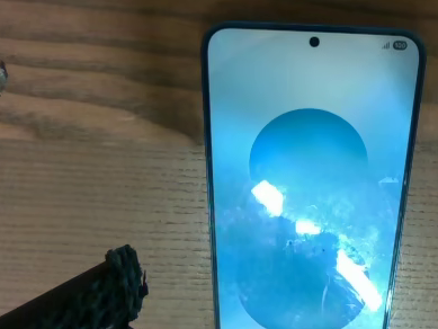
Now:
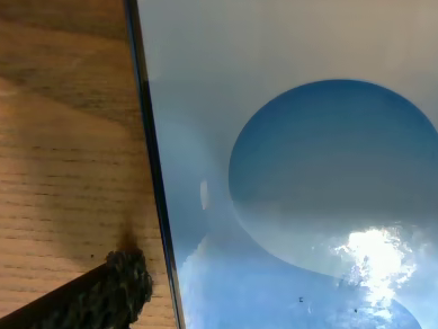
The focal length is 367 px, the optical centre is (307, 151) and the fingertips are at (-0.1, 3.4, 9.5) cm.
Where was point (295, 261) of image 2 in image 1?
[285, 215]
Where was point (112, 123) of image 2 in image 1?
[187, 136]
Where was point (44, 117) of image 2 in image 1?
[145, 132]
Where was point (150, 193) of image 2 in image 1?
[204, 176]
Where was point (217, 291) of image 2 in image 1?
[239, 238]
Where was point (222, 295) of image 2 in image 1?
[242, 241]
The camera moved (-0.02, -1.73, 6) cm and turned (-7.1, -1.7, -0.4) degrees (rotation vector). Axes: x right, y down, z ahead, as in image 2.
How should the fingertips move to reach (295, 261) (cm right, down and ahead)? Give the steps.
Same point in image 1: (285, 215)
Lens distortion: small
Corrected for the turn = (285, 215) rotated by (7.1, 1.7, 0.4) degrees = (296, 169)
Parallax in y = 169 - 261 = -92 px
Pixels from centre = 169 - 151 = 18 px
Depth = (focal length * move down - pixels from centre * move ahead) / parallax = (367 * (-1.73) - 18 * 6) / (-92) = (-634.91 - 108) / (-92) = -742.91 / (-92) = 8.1 cm
Right of the camera = (x - centre x) * depth / focal length = (295 - 307) * 8.1 / 367 = -0.3 cm
Down from the camera = (y - centre y) * depth / focal length = (261 - 151) * 8.1 / 367 = 2.4 cm
From the fingertips = (right, down, depth) - fingertips = (-0.3, 2.4, 8.1) - (-0.1, 3.4, 9.5) = (-0.2, -1.0, -1.4) cm
If I closed now, would that point be between the fingertips? maybe
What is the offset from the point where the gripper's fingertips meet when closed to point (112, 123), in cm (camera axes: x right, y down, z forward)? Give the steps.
Same point in image 1: (187, 136)
Lens distortion: small
Corrected for the turn = (187, 136) rotated by (7.1, 1.7, 0.4) degrees = (198, 90)
Parallax in x = 198 - 112 = 86 px
Pixels from centre = 198 - 307 = -109 px
Depth = (focal length * move right - pixels from centre * move ahead) / parallax = (367 * (-0.02) - (-109) * 6) / 86 = (-7.34 - (-654)) / 86 = 646.66 / 86 = 7.5 cm
Right of the camera = (x - centre x) * depth / focal length = (112 - 307) * 7.5 / 367 = -4.0 cm
Down from the camera = (y - centre y) * depth / focal length = (123 - 151) * 7.5 / 367 = -0.6 cm
From the fingertips = (right, down, depth) - fingertips = (-4.0, -0.6, 7.5) - (-0.1, 3.4, 9.5) = (-3.9, -4.0, -2.0) cm
If I closed now, would that point be between the fingertips? no
